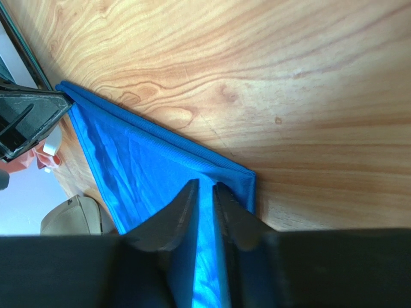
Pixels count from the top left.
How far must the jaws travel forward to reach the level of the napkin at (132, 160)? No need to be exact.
2 in more.

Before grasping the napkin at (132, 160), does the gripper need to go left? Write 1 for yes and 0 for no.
1

